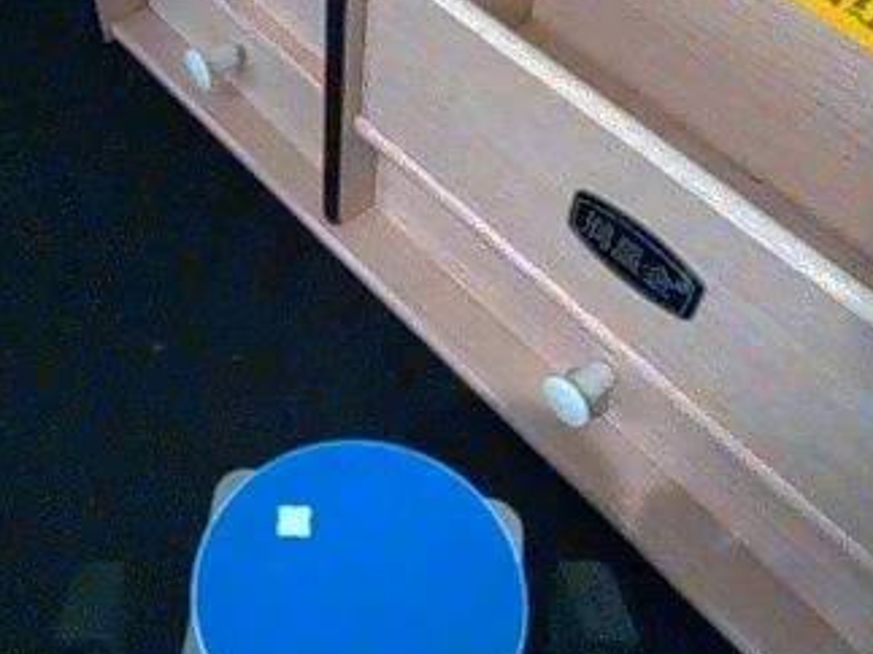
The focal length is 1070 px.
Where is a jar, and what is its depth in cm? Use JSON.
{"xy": [358, 606], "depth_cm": 16.9}
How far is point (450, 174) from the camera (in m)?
0.235
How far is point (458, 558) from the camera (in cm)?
17.3
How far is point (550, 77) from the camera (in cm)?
19.5
